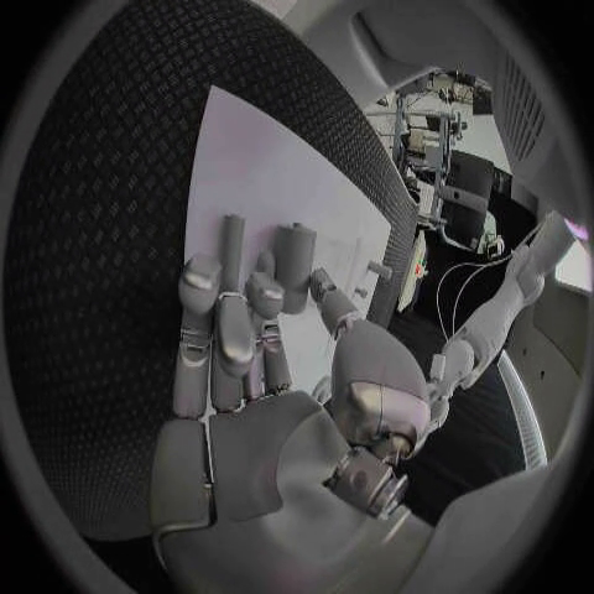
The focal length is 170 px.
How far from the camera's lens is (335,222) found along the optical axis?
7.33 inches

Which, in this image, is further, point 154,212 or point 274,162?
point 274,162

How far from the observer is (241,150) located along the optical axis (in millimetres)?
95

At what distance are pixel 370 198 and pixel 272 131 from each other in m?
0.193

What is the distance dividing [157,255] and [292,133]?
129 mm

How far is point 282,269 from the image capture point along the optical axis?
0.141m

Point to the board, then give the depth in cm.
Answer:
(246, 162), 10.1 cm

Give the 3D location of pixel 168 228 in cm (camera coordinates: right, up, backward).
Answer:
(-8.1, 3.5, -8.6)

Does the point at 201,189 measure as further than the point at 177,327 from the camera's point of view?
No

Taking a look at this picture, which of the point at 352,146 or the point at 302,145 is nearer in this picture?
the point at 302,145

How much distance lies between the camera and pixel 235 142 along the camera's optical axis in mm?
91

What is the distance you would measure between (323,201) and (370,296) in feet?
0.838

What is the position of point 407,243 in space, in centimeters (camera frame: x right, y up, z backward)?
(41.4, 15.3, -50.0)

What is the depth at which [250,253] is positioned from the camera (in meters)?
0.129

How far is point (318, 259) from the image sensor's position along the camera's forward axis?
0.182m

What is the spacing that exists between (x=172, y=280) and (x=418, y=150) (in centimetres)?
144.9

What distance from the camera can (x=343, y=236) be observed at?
0.671 ft

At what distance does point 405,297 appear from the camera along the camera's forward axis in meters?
1.411
